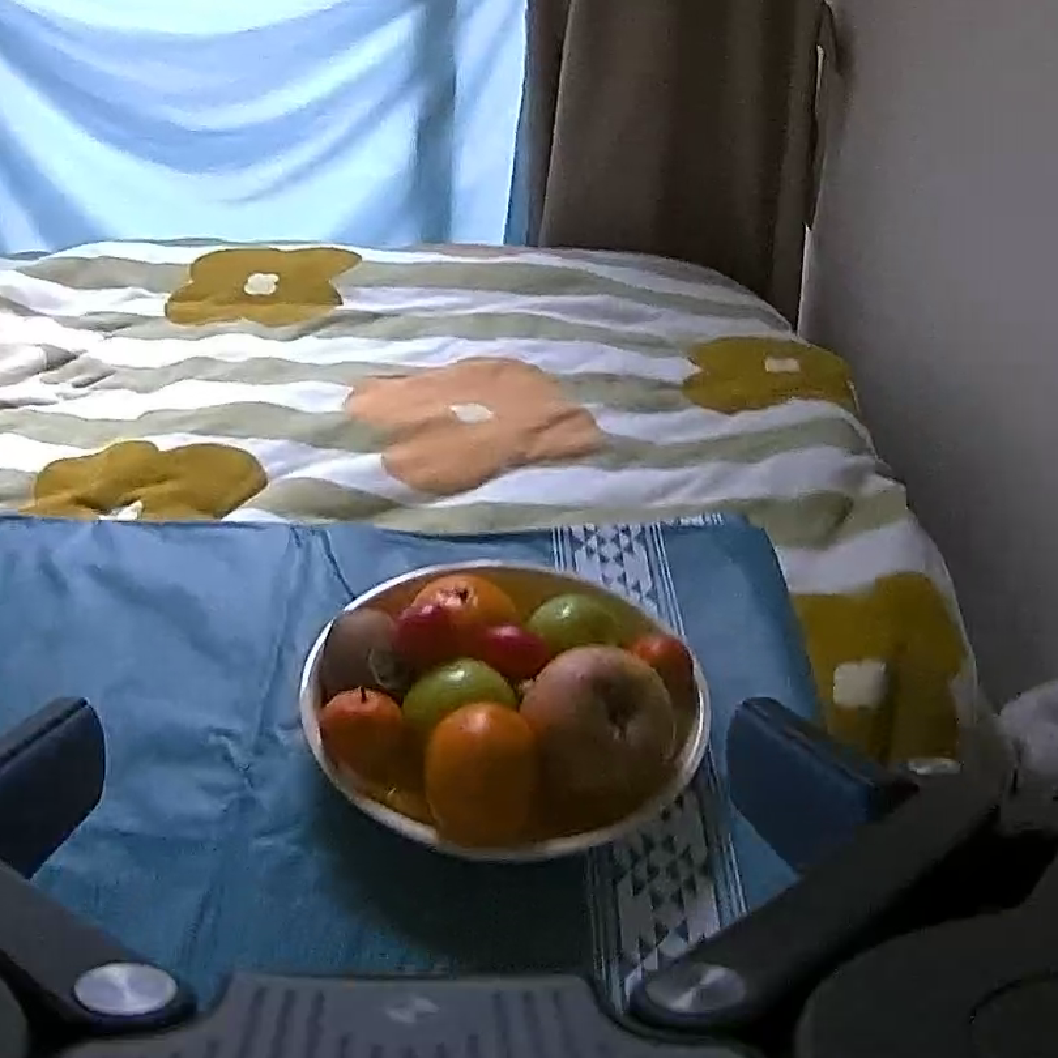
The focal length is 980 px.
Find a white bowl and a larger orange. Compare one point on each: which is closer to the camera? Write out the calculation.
White bowl: pixel (528, 584), depth: about 54.2 cm
Larger orange: pixel (485, 749), depth: about 39.0 cm
Compare the depths: 39.0 < 54.2
Closer: larger orange
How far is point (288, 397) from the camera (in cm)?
114.4
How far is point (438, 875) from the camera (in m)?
0.41
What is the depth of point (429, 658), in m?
0.46
